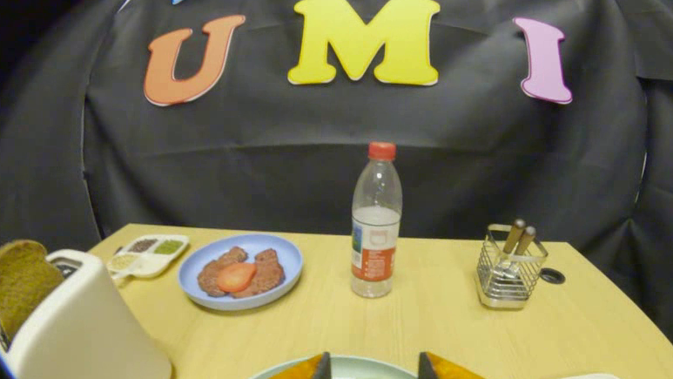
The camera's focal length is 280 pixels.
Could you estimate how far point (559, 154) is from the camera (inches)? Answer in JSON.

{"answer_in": 24.1}

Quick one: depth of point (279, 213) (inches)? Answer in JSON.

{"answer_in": 28.7}

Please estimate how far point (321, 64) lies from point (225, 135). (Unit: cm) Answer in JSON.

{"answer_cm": 31.4}

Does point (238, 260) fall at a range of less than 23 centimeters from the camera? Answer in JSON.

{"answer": false}

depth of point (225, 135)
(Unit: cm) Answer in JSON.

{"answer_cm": 68.8}

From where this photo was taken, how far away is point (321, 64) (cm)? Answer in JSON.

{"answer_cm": 64.4}

